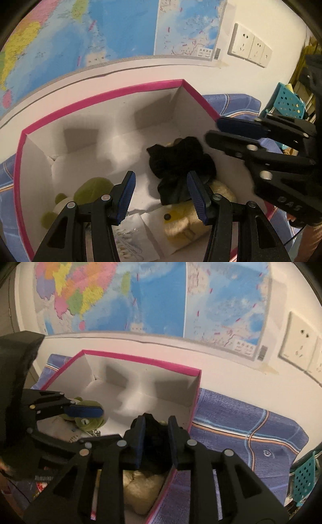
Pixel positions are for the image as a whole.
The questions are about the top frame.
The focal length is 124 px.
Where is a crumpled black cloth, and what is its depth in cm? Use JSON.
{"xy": [177, 159], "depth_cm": 17.9}
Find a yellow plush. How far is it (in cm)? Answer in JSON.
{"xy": [181, 221], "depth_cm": 12.5}
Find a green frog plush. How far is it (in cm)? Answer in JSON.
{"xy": [92, 187], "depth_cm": 12.6}
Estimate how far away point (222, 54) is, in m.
0.195
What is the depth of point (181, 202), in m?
0.157
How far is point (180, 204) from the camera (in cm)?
15.6
